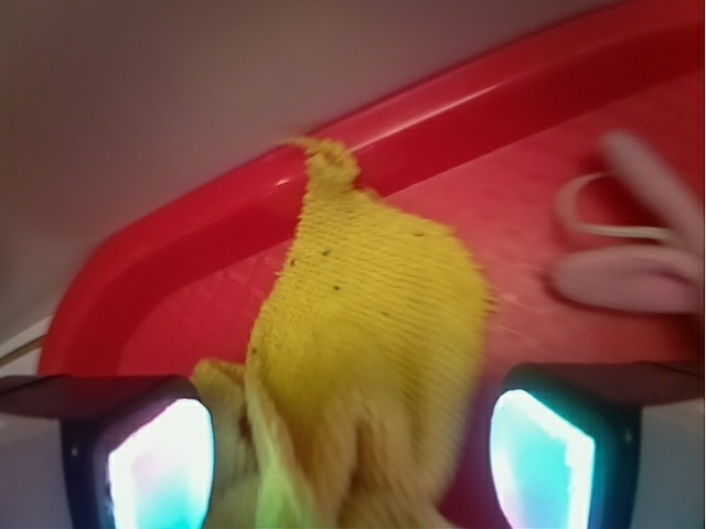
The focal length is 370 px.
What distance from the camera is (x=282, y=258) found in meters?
0.102

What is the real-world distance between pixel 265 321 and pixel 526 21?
9.5 cm

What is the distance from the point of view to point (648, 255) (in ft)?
0.233

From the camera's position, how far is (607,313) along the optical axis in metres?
0.080

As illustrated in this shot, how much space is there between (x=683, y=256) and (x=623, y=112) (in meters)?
0.043

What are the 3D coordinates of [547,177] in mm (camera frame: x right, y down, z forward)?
(54, -23, 89)

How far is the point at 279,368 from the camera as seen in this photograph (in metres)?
0.078

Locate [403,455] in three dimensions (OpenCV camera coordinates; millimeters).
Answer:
(12, 33, 63)

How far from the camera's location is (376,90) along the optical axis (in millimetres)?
88

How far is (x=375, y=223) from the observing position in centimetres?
9.3

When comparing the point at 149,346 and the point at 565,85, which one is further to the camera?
the point at 149,346

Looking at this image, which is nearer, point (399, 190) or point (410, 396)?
point (410, 396)

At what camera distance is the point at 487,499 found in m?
0.080

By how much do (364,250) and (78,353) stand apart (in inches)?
3.40

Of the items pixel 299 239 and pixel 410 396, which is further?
pixel 299 239

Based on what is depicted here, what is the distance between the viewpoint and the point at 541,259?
8.6 centimetres

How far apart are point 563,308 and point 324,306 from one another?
56 millimetres

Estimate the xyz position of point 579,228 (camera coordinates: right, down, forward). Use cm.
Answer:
(5.8, -1.0, 8.3)

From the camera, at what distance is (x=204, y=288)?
0.352 feet

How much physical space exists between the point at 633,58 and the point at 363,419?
107 millimetres

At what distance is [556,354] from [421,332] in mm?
32
